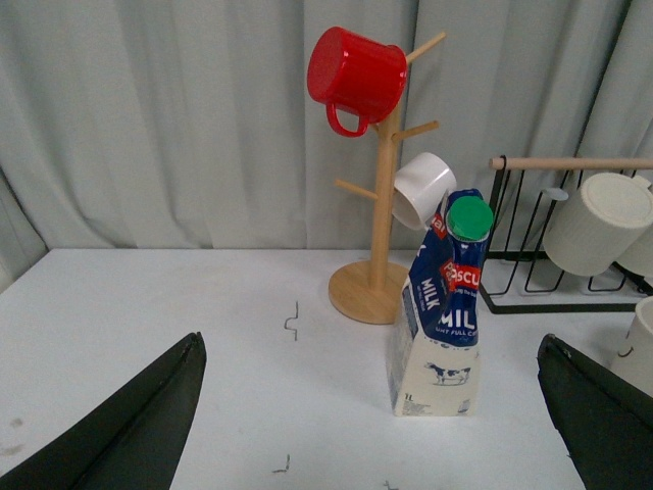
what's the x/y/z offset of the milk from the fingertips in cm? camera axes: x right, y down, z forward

(7.5, 4.7, 20.4)

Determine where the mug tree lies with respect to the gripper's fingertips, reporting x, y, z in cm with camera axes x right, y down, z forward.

(5.6, -4.7, 37.2)

